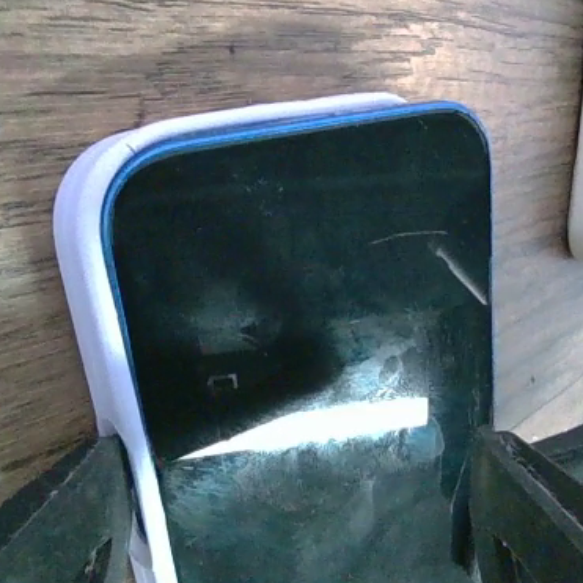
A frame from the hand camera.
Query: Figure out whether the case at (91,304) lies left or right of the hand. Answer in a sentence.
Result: Relative to my fingers, the case at (91,304) is on my left.
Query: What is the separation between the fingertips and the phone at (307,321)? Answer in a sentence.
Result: Measured from the fingertips, the phone at (307,321) is 23 mm away.
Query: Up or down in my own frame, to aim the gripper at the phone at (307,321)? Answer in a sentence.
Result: For pointing at the phone at (307,321), the required vertical shift in the tool frame is up.
